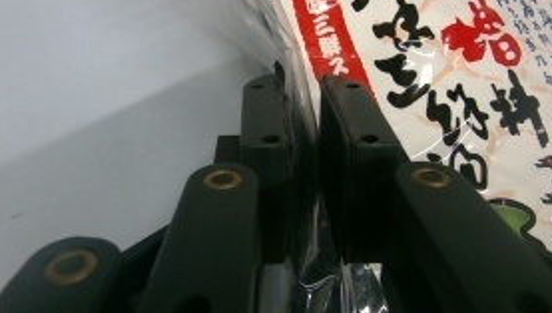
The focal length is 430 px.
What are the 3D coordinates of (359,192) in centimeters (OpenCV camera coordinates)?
(1.5, 0.6, 7.8)

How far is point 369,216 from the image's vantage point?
0.262 feet

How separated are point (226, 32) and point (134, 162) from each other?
4.3 centimetres

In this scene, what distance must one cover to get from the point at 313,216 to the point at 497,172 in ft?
0.160

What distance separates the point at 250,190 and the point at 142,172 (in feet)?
0.159

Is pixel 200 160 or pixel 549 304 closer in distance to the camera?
pixel 549 304

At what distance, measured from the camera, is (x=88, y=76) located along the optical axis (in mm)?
105

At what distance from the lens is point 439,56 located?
0.386 ft

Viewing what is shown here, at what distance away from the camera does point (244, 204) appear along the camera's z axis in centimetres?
6.6

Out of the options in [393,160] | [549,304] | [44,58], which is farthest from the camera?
[44,58]

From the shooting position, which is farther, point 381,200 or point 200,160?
point 200,160

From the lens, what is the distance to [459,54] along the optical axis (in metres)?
0.119

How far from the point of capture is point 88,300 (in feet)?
0.175

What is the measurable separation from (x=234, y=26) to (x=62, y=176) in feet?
0.188

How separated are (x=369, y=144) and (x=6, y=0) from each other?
91 mm

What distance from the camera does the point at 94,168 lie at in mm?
104

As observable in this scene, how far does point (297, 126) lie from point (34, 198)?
6.2 cm

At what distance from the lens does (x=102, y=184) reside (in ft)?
0.342

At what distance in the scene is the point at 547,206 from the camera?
0.353ft

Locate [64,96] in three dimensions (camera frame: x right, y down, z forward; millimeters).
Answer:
(-51, -14, 103)

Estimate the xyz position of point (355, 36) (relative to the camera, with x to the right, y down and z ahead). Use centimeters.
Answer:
(2.0, -3.0, 10.7)

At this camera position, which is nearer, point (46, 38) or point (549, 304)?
point (549, 304)

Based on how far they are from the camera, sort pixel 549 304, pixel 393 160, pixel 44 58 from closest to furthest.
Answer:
pixel 549 304
pixel 393 160
pixel 44 58
